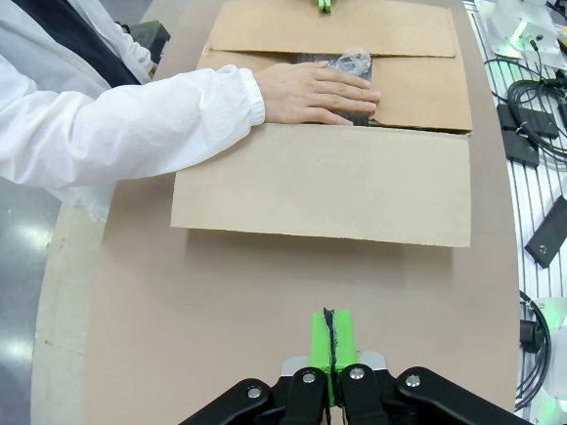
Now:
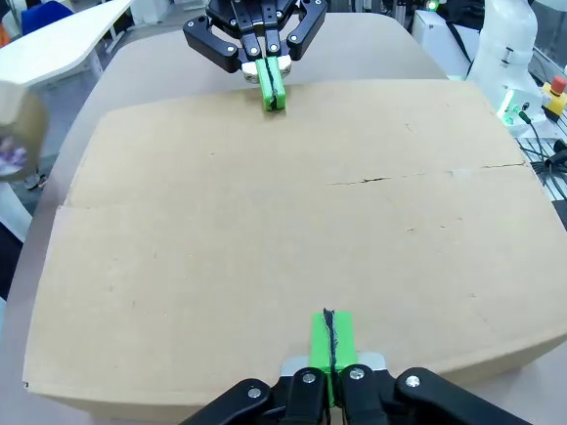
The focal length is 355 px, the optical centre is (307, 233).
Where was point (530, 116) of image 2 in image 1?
[540, 46]
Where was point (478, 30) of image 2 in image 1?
out of view
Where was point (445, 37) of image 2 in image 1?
out of view
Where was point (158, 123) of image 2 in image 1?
[259, 11]
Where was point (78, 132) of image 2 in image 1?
[192, 8]
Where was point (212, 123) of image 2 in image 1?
[290, 14]
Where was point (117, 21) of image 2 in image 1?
out of view
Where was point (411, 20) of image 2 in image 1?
out of view
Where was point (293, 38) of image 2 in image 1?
out of view
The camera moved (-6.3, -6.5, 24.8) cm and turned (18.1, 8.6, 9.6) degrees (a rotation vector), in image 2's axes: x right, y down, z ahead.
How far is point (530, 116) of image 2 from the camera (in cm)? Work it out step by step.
Same point in image 1: (540, 46)
Lens distortion: too large to triangulate
Estimated depth ≈ 64.3 cm
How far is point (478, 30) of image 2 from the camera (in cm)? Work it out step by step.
Same point in image 1: out of view, so can't triangulate
Estimated depth ≈ 161.2 cm
